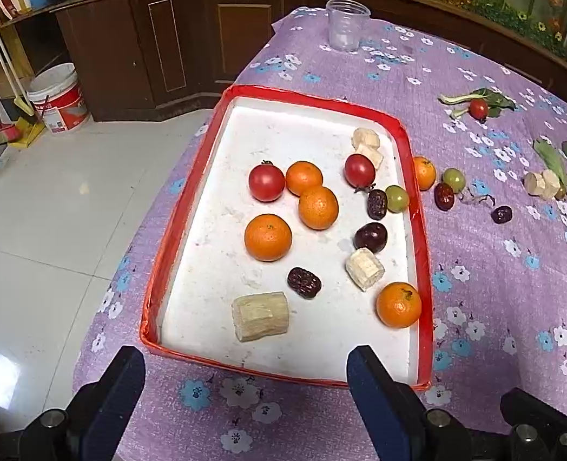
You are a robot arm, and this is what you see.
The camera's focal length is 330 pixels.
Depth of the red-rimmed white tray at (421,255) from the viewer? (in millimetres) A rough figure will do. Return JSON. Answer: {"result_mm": 268}
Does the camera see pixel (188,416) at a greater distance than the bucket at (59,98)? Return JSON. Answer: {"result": false}
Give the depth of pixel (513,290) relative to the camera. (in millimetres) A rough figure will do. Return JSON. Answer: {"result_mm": 276}
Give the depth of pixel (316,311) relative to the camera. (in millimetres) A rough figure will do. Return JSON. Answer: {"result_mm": 248}
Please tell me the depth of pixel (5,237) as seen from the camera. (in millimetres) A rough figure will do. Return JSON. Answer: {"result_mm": 1142}
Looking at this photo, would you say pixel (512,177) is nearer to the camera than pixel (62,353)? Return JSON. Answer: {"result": true}
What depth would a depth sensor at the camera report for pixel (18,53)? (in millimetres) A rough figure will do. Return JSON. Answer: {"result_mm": 1234}
